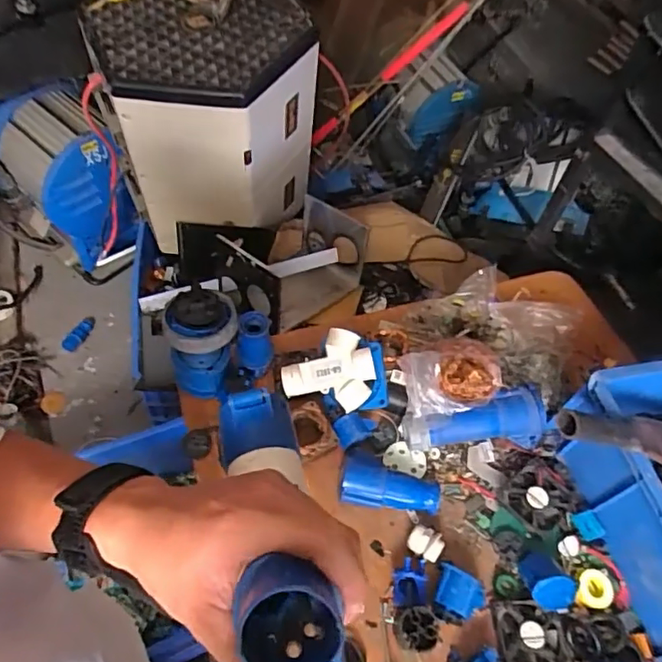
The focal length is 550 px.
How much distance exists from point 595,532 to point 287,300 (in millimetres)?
817

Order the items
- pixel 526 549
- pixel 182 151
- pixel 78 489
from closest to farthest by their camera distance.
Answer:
1. pixel 78 489
2. pixel 526 549
3. pixel 182 151

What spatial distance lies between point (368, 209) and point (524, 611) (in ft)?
3.658

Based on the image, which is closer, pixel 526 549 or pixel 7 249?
pixel 526 549

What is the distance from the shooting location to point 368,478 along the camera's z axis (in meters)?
0.828

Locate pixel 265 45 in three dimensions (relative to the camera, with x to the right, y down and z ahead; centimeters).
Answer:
(-13.6, -59.1, 111.5)

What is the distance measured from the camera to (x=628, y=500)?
807 mm

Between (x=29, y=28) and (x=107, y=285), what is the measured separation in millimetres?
827

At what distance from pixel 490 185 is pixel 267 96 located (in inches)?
32.70

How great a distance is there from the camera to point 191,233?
56.42 inches

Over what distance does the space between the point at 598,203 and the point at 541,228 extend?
1.770ft

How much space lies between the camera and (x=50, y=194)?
1.559 meters

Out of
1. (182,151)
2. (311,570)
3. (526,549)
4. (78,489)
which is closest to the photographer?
(311,570)

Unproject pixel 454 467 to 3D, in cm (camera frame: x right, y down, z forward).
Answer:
(19.2, 21.5, 89.2)

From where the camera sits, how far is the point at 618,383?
800mm

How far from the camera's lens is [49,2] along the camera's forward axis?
1247 millimetres

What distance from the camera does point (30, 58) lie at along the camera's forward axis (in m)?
1.316

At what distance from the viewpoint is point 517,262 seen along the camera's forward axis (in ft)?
5.214

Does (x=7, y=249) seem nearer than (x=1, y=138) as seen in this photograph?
No

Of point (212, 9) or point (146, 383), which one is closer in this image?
point (212, 9)

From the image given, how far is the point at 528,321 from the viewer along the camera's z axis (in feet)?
3.489

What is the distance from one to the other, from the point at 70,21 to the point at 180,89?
1.606ft

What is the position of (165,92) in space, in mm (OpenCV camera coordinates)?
(-326, -470, 1050)
